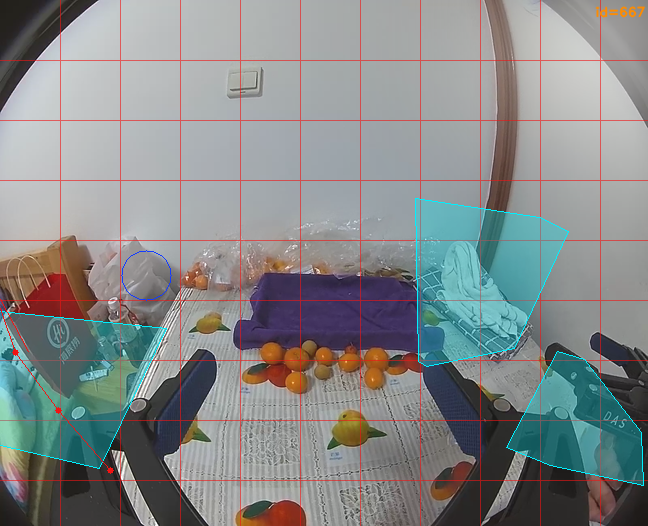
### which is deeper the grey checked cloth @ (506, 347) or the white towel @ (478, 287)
white towel

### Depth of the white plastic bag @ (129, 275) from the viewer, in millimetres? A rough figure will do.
502

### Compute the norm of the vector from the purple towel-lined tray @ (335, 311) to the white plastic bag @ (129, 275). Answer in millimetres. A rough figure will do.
529

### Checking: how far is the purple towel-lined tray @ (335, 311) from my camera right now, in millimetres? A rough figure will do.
540

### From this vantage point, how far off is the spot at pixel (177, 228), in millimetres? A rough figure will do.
625

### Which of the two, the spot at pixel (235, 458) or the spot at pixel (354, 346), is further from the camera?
spot at pixel (354, 346)

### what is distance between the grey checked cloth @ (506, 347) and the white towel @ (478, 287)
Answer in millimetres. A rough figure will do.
155

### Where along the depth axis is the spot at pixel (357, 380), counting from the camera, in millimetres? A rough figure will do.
389

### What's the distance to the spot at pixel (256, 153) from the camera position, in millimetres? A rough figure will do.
559

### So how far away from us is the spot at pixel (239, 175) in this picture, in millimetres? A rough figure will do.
582

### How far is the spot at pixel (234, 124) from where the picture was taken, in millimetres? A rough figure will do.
512

